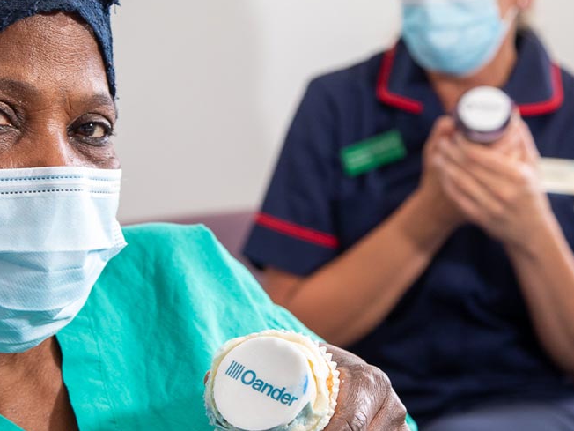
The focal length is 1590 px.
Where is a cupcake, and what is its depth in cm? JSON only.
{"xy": [270, 392], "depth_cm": 91.2}
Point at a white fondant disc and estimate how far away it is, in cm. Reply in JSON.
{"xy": [263, 383], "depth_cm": 91.6}
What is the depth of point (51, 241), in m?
0.984
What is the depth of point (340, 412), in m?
0.936
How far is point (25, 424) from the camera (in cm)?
104.1
